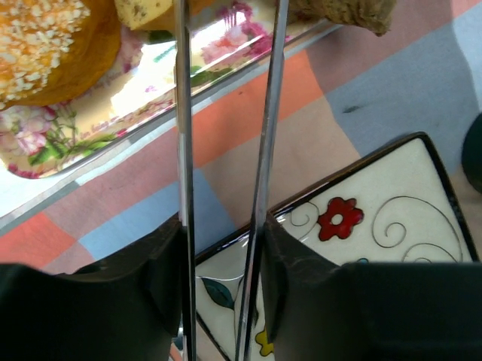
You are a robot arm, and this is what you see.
(1) Follow the gripper's pointing line: does it get within 4 cm of the bread at 59,44?
a) No
b) Yes
Solution: a
(2) What is the remaining forward travel for the fingers to reach the bread at 59,44?
a) 4 cm
b) 2 cm
c) 1 cm
d) 7 cm
Solution: a
